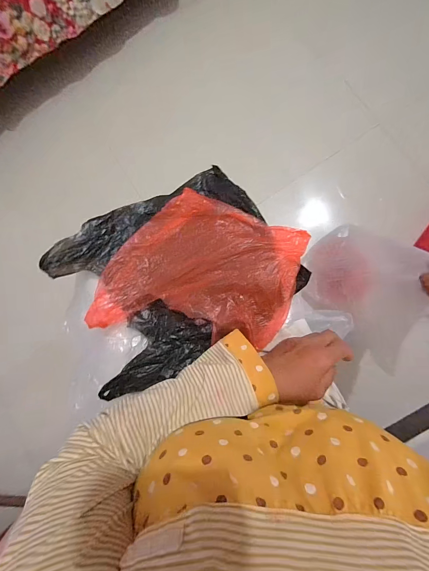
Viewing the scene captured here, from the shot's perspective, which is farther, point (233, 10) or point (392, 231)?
point (233, 10)

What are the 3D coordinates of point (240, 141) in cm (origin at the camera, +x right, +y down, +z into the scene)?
(12.4, -67.4, 127.3)

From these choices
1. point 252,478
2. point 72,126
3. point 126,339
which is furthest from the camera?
point 72,126

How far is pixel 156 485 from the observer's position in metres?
0.229

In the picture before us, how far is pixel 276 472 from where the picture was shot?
238mm

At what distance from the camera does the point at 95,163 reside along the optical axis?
1.299 meters

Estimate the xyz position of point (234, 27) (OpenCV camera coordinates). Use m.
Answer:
(0.075, -0.989, 1.042)

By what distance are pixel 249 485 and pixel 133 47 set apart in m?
1.391

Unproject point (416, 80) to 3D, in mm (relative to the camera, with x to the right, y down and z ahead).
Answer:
(753, -764, 1012)

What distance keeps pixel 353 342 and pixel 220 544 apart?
27.37 inches

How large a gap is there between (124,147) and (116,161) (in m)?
0.079

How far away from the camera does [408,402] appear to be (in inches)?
25.75

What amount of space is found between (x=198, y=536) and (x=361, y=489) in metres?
0.134

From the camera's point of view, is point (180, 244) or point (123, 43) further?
point (123, 43)

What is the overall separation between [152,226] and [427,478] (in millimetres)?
437

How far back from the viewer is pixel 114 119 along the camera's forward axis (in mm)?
1188

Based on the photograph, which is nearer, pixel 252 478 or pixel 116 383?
pixel 252 478

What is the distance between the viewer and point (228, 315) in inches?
15.48

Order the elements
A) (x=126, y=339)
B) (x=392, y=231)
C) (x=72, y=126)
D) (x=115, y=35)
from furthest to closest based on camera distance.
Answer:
(x=72, y=126)
(x=115, y=35)
(x=392, y=231)
(x=126, y=339)

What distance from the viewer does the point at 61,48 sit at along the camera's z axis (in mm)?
933

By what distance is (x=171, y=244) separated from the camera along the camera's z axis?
431 millimetres

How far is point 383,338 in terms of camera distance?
697 mm

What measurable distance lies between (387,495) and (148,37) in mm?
1431
